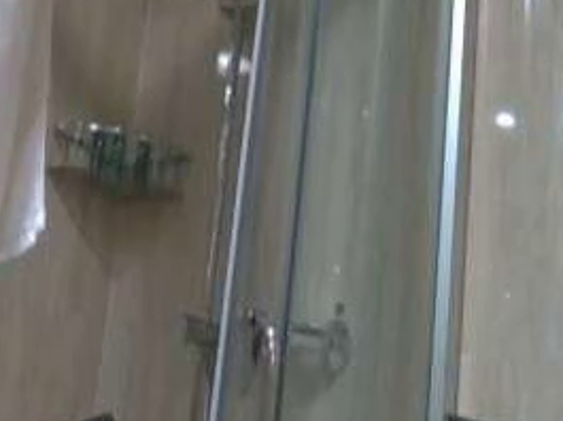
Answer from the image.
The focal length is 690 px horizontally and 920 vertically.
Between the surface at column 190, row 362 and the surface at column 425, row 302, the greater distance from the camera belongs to the surface at column 190, row 362.
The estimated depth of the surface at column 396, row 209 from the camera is 44.2 inches.
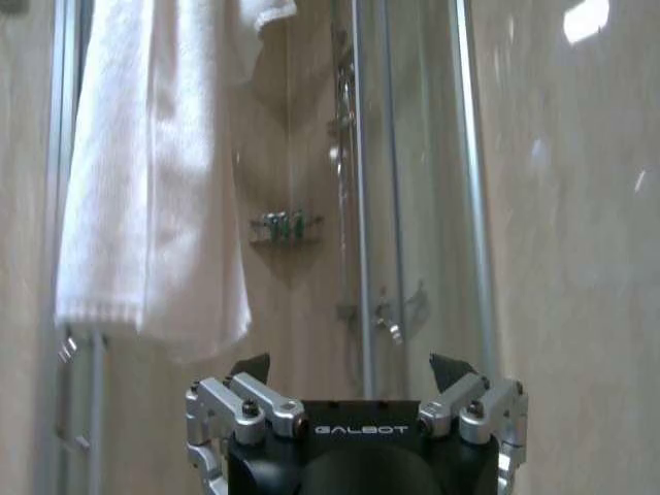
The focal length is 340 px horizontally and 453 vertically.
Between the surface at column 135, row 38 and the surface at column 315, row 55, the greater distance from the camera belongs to the surface at column 315, row 55.
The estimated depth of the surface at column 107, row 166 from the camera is 17.2 inches.
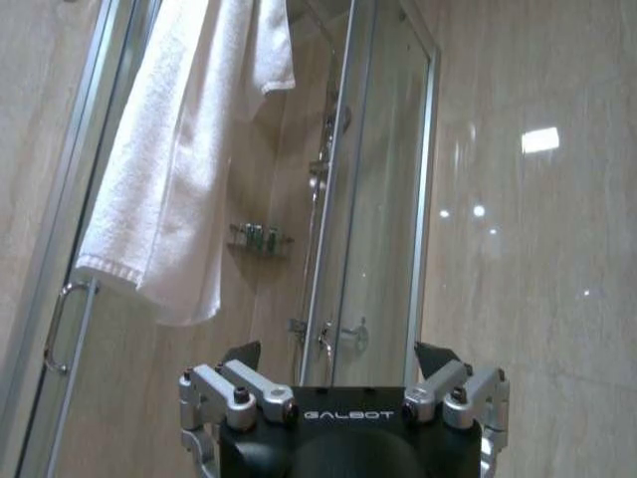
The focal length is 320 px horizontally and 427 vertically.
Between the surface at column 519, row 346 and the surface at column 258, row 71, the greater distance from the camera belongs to the surface at column 519, row 346.
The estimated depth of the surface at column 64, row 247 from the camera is 40.0 inches.
